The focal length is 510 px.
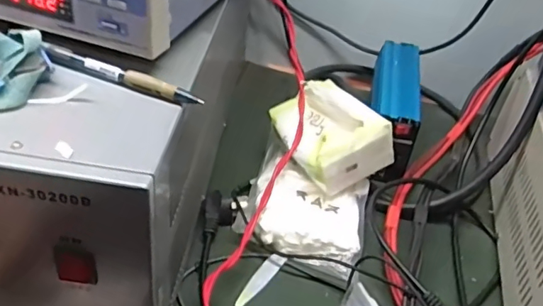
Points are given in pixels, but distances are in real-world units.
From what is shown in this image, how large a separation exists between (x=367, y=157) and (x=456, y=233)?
140mm

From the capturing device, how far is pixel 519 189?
55.4 centimetres

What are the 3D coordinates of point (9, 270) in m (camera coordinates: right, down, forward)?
(-0.217, 0.097, 0.423)

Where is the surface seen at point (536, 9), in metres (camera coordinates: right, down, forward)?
(0.364, -0.197, 0.707)

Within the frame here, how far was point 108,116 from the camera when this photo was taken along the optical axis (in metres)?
0.345

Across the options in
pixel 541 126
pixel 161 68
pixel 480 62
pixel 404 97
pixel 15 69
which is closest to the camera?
pixel 15 69

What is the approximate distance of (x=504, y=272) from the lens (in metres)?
0.528

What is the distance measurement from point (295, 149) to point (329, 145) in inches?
1.83

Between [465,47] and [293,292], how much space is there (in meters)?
0.508

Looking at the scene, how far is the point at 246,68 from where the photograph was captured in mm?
829

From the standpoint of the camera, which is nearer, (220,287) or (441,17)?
(220,287)

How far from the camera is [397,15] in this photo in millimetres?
858

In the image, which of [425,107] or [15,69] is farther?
[425,107]

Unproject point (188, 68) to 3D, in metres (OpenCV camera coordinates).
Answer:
(-0.065, -0.066, 0.402)

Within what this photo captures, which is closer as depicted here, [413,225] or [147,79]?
[147,79]

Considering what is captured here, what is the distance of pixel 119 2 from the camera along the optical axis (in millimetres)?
345

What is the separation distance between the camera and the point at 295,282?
1.671ft

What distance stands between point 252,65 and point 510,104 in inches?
15.48

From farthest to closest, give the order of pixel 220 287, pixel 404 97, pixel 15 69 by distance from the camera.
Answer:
pixel 404 97 → pixel 220 287 → pixel 15 69

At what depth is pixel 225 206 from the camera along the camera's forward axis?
548 mm

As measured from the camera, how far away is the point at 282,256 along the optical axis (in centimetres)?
52.4

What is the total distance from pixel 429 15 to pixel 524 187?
37.8 cm

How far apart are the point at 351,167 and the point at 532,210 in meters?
0.180
